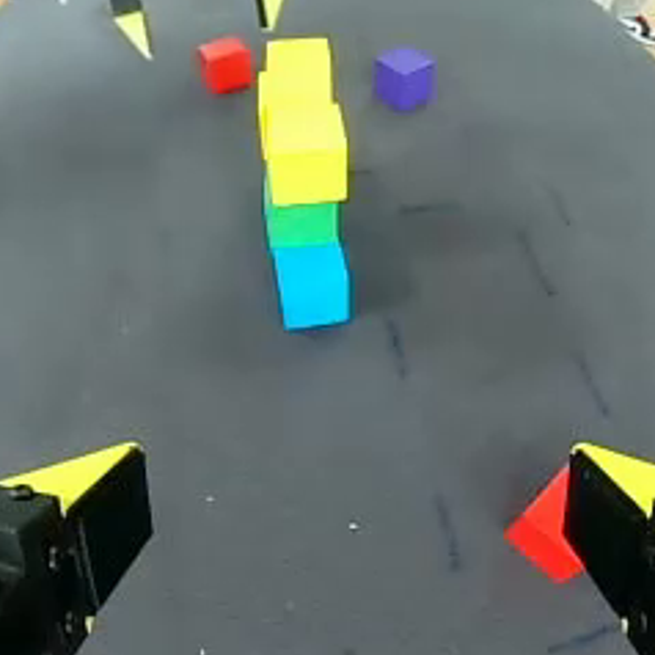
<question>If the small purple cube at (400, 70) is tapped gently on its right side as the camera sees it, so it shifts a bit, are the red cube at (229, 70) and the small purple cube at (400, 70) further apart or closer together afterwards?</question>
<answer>closer together</answer>
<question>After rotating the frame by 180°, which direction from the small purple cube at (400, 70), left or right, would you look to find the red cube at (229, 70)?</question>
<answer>right</answer>
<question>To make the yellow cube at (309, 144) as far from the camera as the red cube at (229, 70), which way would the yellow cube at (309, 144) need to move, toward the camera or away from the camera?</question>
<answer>away from the camera</answer>
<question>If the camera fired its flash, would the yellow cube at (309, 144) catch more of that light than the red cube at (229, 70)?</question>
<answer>yes</answer>
